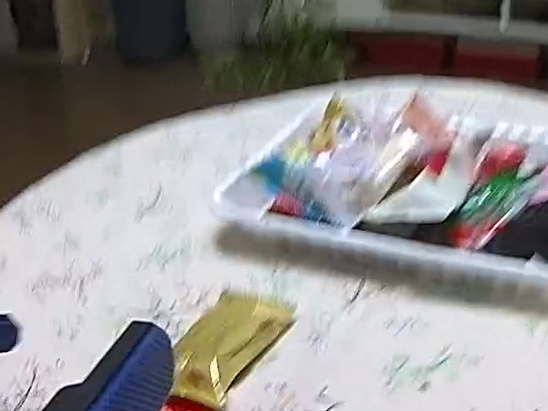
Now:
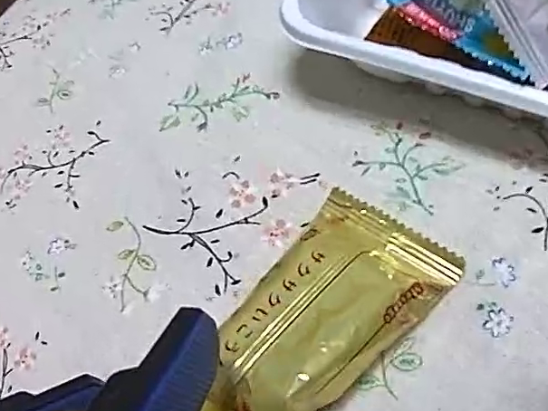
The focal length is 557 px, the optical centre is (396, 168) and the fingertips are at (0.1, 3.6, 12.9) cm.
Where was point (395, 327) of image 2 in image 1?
[262, 340]
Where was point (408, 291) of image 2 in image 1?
[270, 325]
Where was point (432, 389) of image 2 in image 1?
[283, 370]
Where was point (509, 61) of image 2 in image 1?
[331, 219]
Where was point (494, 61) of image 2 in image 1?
[323, 220]
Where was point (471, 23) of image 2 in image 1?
[311, 203]
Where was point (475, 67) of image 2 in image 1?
[313, 224]
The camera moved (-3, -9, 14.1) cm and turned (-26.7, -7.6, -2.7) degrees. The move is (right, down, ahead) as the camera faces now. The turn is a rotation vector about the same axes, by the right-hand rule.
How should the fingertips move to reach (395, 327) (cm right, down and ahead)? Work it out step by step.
In image 1: (262, 340)
Lens distortion: noticeable, but triangulation still works here
Without the rotation = (262, 340) rotated by (26.7, 7.6, 2.7) degrees = (341, 69)
Disparity in y = 69 - 327 = -258 px
Pixels from centre = 69 - 168 = -99 px
Depth = (focal length · move down - pixels from centre · move ahead) / disparity = (557 · (-9) - (-99) · 14.1) / (-258) = (-5013 - (-1395.9)) / (-258) = -3617.1 / (-258) = 14.0 cm
Right of the camera = (x - centre x) · depth / focal length = (395 - 396) · 14.0 / 557 = 0.0 cm
Down from the camera = (y - centre y) · depth / focal length = (327 - 168) · 14.0 / 557 = 4.0 cm
Offset = (right, down, depth) - fingertips = (0.0, 4.0, 14.0) - (0.1, 3.6, 12.9) = (-0.1, 0.4, 1.1) cm
Is that point where the fingertips would close? maybe
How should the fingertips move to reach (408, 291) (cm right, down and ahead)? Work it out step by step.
In image 1: (270, 325)
Lens distortion: small
Without the rotation = (270, 325) rotated by (26.7, 7.6, 2.7) degrees = (348, 55)
Disparity in y = 55 - 291 = -236 px
Pixels from centre = 55 - 168 = -113 px
Depth = (focal length · move down - pixels from centre · move ahead) / disparity = (557 · (-9) - (-113) · 14.1) / (-236) = (-5013 - (-1593.3)) / (-236) = -3419.7 / (-236) = 14.5 cm
Right of the camera = (x - centre x) · depth / focal length = (408 - 396) · 14.5 / 557 = 0.3 cm
Down from the camera = (y - centre y) · depth / focal length = (291 - 168) · 14.5 / 557 = 3.2 cm
Offset = (right, down, depth) - fingertips = (0.3, 3.2, 14.5) - (0.1, 3.6, 12.9) = (0.2, -0.4, 1.6) cm
Is that point where the fingertips would close? no
